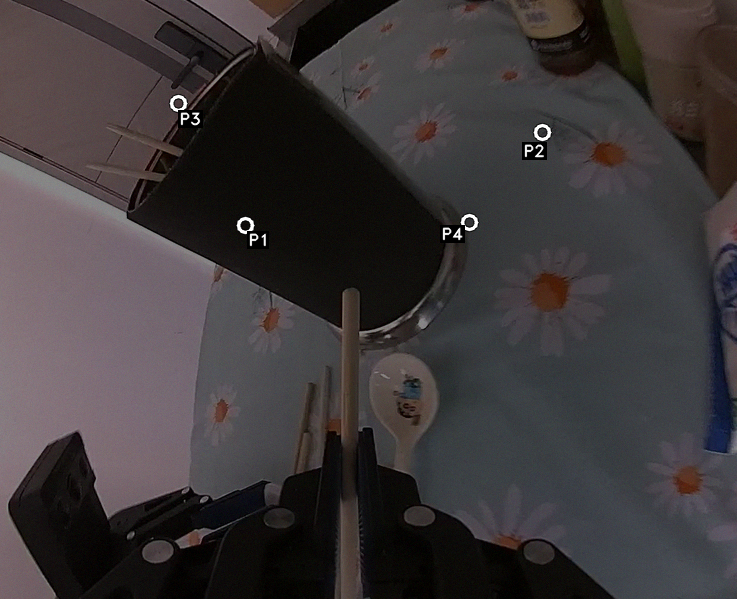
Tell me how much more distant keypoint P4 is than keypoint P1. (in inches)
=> approx. 3.3 in
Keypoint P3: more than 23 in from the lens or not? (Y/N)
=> Y
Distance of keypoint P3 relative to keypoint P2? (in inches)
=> approx. 49.8 in
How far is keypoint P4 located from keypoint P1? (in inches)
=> approx. 5.7 in
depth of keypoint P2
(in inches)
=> approx. 9.0 in
